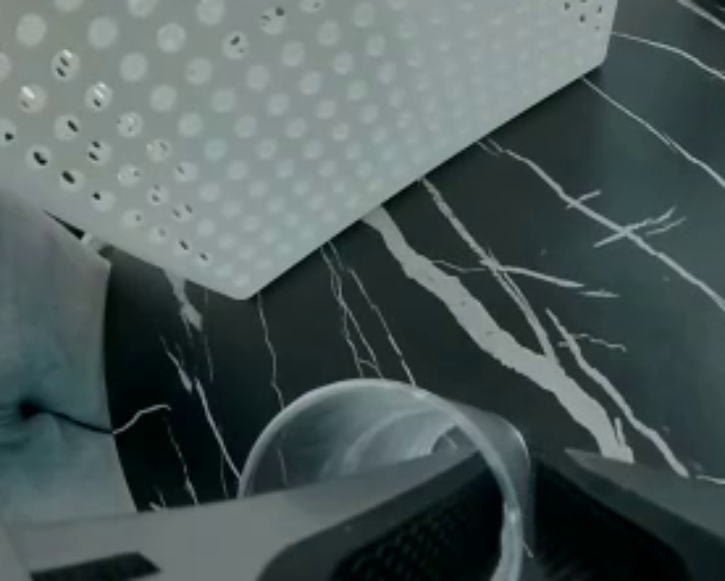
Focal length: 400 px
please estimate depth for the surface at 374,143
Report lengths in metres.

0.204 m

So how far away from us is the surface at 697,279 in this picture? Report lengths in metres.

0.159 m

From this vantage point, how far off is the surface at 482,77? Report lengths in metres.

0.193 m

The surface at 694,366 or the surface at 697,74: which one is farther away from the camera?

the surface at 697,74

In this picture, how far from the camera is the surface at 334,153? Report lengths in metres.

0.199 m

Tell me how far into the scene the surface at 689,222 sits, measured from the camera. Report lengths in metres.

0.170 m

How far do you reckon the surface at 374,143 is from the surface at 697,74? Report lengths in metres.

0.242 m

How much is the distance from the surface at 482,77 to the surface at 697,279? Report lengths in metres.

0.165 m

